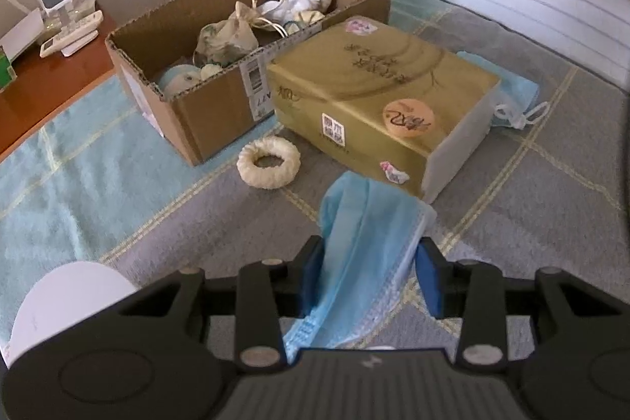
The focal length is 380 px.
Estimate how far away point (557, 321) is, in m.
0.067
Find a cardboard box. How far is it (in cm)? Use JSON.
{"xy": [402, 110], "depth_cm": 21.5}
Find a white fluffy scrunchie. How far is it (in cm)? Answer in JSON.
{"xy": [258, 177], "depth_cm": 24.2}
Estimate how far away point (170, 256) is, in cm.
21.6
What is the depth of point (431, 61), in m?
0.248
